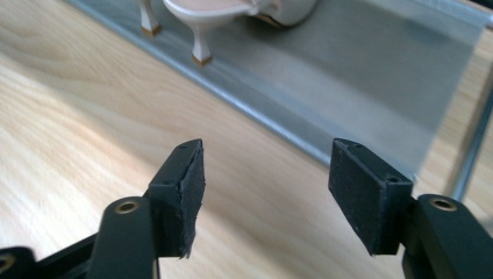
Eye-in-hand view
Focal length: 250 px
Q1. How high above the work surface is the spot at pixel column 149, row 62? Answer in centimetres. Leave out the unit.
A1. 0.0

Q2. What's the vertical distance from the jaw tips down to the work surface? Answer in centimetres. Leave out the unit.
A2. 9.3

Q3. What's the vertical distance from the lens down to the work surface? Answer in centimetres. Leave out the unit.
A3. 19.7

